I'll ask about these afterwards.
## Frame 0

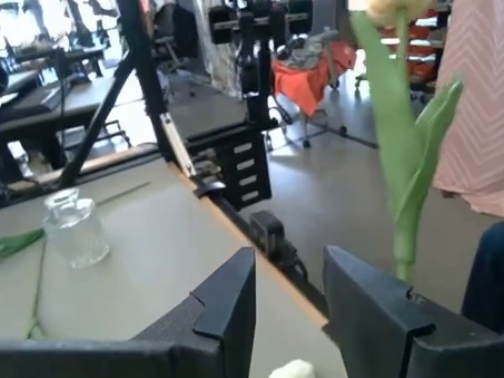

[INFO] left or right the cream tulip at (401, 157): right
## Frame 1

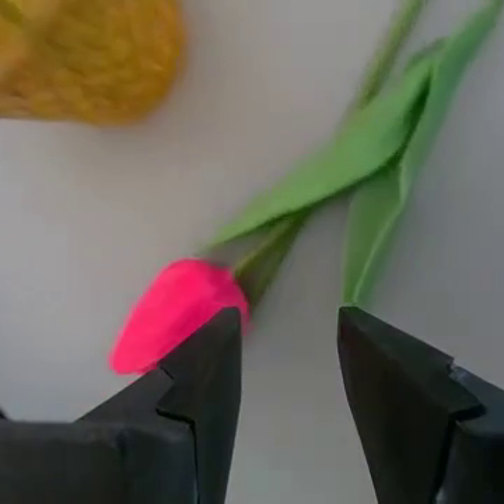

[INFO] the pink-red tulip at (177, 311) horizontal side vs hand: left
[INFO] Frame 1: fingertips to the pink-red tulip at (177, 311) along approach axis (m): 0.033
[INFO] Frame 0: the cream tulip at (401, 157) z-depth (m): 0.150
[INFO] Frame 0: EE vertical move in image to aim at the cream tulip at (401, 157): up
